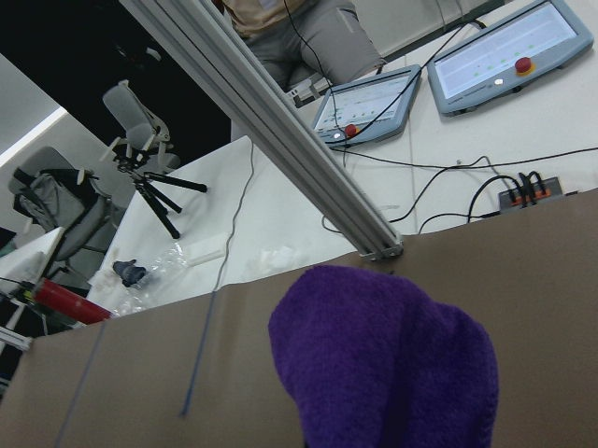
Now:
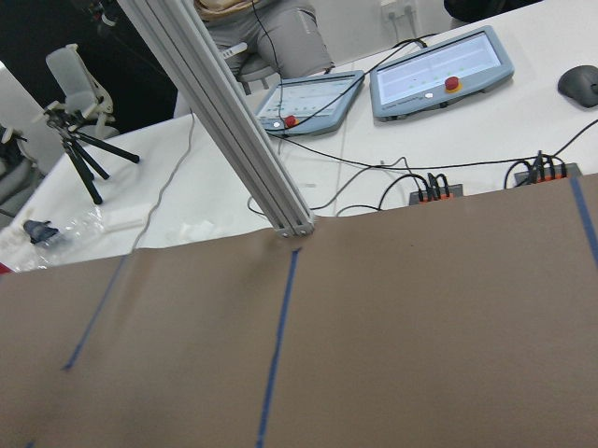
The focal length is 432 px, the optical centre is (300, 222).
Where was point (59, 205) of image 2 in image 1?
[140, 243]
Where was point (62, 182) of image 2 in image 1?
[138, 219]
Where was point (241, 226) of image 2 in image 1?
[320, 247]
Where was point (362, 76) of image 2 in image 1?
[418, 70]
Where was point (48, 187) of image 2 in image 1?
[127, 225]
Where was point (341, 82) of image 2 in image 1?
[397, 80]
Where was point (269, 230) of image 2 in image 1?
[354, 254]
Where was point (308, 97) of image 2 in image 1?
[365, 101]
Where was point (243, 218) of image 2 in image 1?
[320, 239]
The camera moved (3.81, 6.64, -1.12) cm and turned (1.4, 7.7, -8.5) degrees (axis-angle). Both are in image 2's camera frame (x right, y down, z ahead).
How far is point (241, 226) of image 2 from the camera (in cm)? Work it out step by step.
Same point in image 1: (320, 247)
Lens distortion: small
With the camera's turn undone = (320, 247) rotated by (-1.4, -7.7, 8.5) degrees = (257, 256)
Shift in y = 256 - 226 = 30 px
Pixels from centre = 256 - 222 = 34 px
Depth = (focal length · move down - pixels from centre · move ahead) / shift = (432 · 6.64 - 34 · (-1.12)) / 30 = (2868.48 - (-38.08)) / 30 = 2906.56 / 30 = 96.9 cm
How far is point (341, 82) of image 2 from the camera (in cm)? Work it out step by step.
Same point in image 1: (397, 80)
Lens distortion: small
With the camera's turn undone = (397, 80) rotated by (-1.4, -7.7, 8.5) degrees = (356, 106)
Shift in y = 106 - 82 = 24 px
Pixels from centre = 106 - 222 = -116 px
Depth = (focal length · move down - pixels from centre · move ahead) / shift = (432 · 6.64 - (-116) · (-1.12)) / 24 = (2868.48 - 129.92) / 24 = 2738.56 / 24 = 114.1 cm
